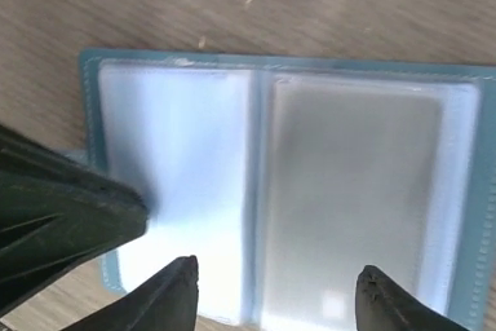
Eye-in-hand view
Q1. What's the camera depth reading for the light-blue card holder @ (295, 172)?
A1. Measured from the camera, the light-blue card holder @ (295, 172) is 0.17 meters away.

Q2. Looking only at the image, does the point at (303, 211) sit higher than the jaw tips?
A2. Yes.

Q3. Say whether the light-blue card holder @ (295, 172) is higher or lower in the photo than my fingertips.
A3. The light-blue card holder @ (295, 172) is higher in the photo.

